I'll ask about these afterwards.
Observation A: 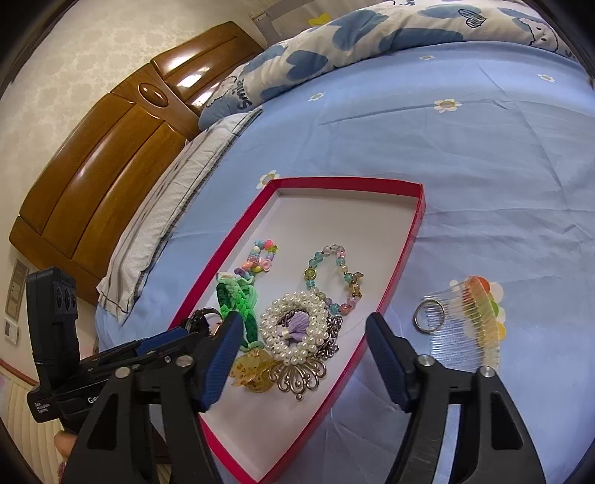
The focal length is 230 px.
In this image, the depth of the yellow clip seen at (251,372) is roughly 0.164 metres.
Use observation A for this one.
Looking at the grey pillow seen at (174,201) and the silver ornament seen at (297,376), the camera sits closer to the silver ornament.
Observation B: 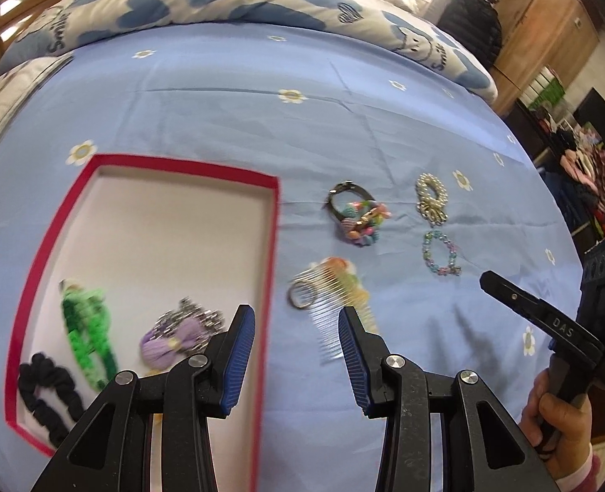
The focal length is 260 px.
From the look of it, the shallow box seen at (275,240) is 0.202 metres from the camera.
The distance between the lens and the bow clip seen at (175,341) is 0.151 metres.
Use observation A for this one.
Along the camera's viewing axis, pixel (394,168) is 0.235 metres out.
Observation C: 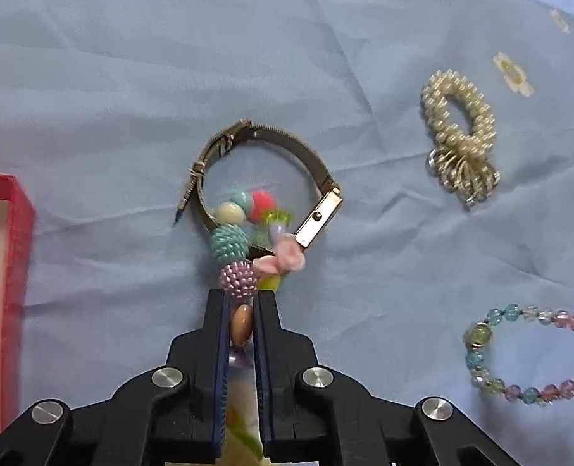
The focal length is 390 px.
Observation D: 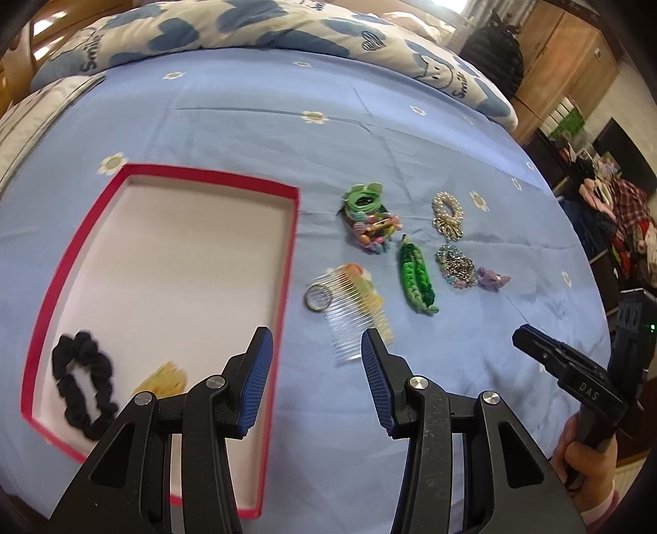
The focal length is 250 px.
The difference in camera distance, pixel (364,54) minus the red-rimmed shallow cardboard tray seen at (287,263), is 0.348 metres.
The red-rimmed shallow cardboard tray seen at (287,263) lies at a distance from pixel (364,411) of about 0.138 metres.
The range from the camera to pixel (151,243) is 0.203 metres.
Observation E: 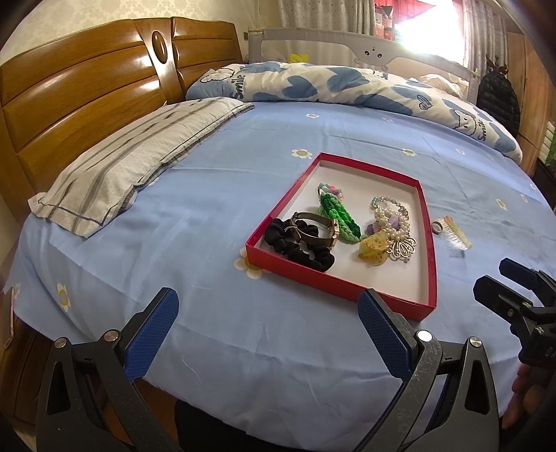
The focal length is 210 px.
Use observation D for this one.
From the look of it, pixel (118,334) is 0.155 metres from the camera.
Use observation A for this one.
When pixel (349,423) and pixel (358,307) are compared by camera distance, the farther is pixel (358,307).
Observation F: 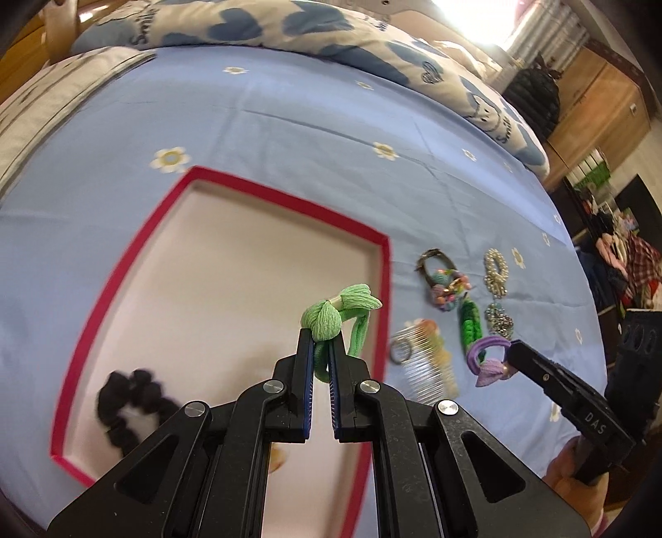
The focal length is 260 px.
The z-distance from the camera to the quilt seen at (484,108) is 0.633 metres.
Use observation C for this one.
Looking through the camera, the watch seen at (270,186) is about 0.164 metres away.
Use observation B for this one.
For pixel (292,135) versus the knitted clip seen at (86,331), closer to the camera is the knitted clip seen at (86,331).
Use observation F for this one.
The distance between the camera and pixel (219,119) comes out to 0.290 metres.
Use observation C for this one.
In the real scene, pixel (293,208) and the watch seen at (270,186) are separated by 0.013 metres, point to point.
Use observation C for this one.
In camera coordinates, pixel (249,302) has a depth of 0.130 metres.
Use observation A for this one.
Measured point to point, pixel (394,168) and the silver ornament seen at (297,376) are 0.234 metres apart.
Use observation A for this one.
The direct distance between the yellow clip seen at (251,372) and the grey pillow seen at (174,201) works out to 0.505 metres.
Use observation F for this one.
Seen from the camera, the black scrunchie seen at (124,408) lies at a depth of 0.116 metres.
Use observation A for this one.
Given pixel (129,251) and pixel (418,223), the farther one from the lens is pixel (129,251).
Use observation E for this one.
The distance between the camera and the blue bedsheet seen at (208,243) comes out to 0.263 metres.
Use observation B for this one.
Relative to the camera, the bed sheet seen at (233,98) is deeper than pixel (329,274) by 0.097 metres.
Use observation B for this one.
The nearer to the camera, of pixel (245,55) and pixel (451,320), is pixel (451,320).
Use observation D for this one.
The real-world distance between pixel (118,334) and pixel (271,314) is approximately 0.135 metres.
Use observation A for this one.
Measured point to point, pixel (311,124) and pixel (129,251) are 0.509 metres apart.
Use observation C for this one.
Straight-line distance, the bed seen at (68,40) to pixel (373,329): 0.197 metres.
